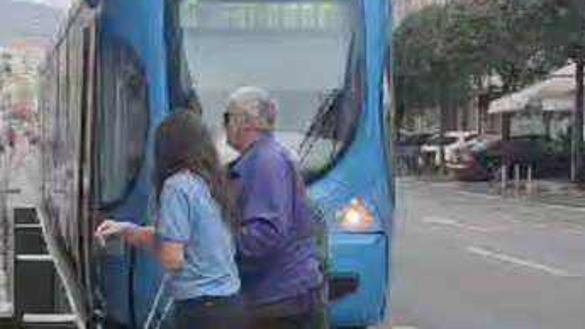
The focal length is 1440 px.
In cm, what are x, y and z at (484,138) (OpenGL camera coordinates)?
(662, 90, -5040)

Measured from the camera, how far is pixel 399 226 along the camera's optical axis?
25.1m

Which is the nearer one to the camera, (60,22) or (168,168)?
(168,168)

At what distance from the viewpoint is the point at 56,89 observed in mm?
18862

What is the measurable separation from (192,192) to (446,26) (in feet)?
141

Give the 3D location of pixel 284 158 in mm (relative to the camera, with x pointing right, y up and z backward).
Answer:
(-38, 26, -6361)

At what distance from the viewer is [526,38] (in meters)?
36.6

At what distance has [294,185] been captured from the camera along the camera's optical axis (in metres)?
6.38

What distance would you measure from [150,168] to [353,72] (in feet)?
5.36

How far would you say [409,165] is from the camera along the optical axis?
54.0 metres

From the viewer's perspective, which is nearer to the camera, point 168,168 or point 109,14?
point 168,168

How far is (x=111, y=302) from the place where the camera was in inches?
412

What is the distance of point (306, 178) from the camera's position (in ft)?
33.3

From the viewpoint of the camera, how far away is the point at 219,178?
5.90 metres

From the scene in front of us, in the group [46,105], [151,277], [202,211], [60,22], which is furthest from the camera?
[46,105]

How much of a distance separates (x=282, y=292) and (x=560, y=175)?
38460 mm

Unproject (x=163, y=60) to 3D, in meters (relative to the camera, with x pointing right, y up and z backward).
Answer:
(-0.90, 0.73, -10.05)

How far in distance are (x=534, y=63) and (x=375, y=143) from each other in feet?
97.4

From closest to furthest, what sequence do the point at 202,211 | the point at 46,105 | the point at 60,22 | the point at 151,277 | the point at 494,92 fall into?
the point at 202,211 → the point at 151,277 → the point at 60,22 → the point at 46,105 → the point at 494,92

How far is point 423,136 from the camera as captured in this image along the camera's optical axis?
189 ft

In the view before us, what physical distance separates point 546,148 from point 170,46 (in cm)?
3456

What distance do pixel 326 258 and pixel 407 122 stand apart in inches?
2343

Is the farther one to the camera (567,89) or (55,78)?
(567,89)
